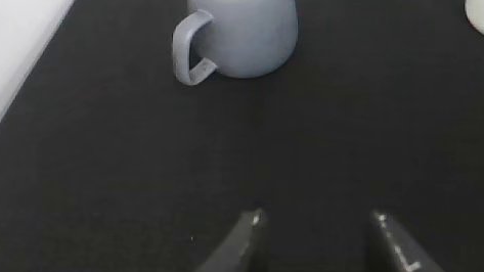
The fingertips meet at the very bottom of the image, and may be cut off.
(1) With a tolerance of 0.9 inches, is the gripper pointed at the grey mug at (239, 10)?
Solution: nope
